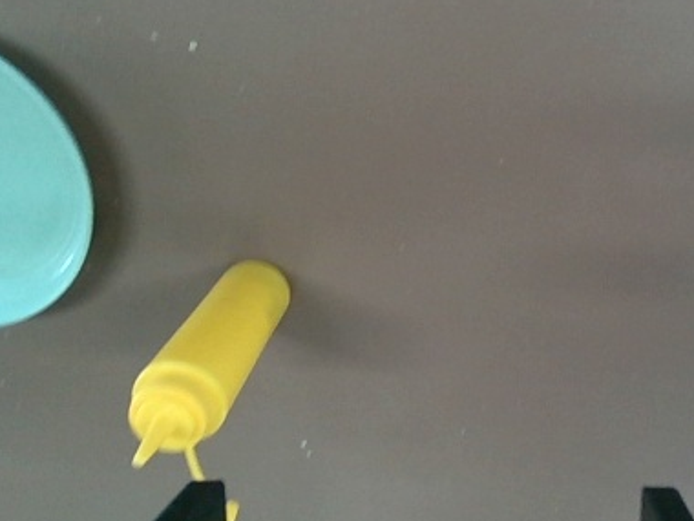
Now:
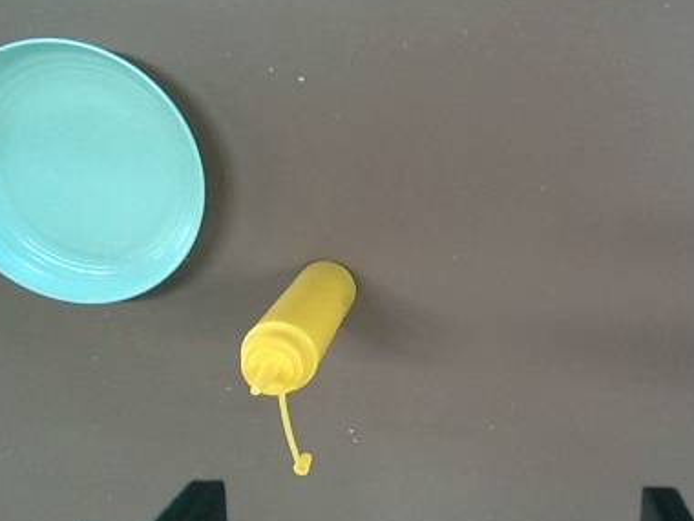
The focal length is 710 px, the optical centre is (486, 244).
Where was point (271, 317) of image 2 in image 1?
[167, 353]
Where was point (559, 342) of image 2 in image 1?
[532, 335]
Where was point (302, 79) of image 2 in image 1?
[194, 45]
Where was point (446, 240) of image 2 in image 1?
[390, 228]
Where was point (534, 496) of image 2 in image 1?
[515, 498]
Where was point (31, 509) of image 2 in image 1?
out of view
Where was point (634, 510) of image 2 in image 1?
[633, 507]
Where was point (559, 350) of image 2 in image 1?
[533, 343]
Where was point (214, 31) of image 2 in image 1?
out of view
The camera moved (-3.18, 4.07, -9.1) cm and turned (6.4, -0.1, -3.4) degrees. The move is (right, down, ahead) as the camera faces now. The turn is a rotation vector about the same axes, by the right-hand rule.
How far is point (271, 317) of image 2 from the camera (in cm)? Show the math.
In image 1: (167, 353)
Lens distortion: small
Corrected for the turn = (167, 353) rotated by (-6.4, 0.1, 3.4) degrees = (153, 416)
Disparity in x = 153 - 271 = -118 px
Pixels from centre = 153 - 486 = -333 px
Depth = (focal length × move right - pixels from centre × move ahead) / disparity = (710 × (-3.18) - (-333) × (-9.1)) / (-118) = (-2257.8 - 3030.3) / (-118) = -5288.1 / (-118) = 44.8 cm
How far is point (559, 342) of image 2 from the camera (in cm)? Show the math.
In image 1: (532, 335)
Lens distortion: small
Corrected for the turn = (532, 335) rotated by (-6.4, 0.1, 3.4) degrees = (526, 420)
Disparity in y = 420 - 342 = 78 px
Pixels from centre = 420 - 244 = 176 px
Depth = (focal length × move down - pixels from centre × move ahead) / disparity = (710 × 4.07 - 176 × (-9.1)) / 78 = (2889.7 - (-1601.6)) / 78 = 4491.3 / 78 = 57.6 cm
